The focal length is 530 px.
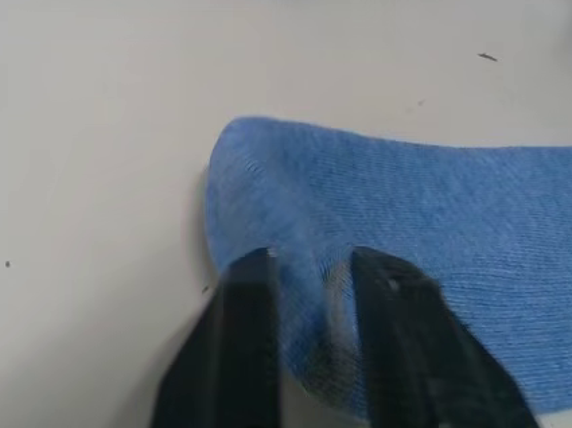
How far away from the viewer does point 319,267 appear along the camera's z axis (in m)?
0.110

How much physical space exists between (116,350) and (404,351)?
62mm

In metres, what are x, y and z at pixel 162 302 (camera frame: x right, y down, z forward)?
(-0.026, 0.019, 0.113)

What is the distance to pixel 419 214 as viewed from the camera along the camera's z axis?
0.139m

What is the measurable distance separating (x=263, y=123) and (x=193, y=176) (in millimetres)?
22

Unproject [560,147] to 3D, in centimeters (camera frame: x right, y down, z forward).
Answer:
(8.8, -2.1, 17.4)

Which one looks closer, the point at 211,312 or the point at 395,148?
the point at 211,312

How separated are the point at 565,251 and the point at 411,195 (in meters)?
0.045

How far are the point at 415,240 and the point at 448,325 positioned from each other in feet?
0.204

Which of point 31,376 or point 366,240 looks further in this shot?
point 366,240

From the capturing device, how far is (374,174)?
14.1 cm

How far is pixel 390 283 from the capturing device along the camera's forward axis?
0.263 ft

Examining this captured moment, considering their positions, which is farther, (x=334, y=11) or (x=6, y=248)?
(x=334, y=11)

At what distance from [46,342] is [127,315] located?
16 millimetres

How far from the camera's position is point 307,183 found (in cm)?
13.0

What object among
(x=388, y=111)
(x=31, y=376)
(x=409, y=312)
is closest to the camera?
(x=409, y=312)

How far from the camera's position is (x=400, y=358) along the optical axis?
0.069 m

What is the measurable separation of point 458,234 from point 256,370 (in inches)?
3.44

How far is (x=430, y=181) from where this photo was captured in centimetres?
14.6

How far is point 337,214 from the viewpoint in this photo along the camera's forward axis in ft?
0.424

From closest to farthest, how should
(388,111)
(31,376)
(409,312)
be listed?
(409,312)
(31,376)
(388,111)

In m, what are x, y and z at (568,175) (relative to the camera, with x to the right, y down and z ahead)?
(0.086, -0.012, 0.165)

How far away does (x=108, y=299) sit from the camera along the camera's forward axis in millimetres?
111
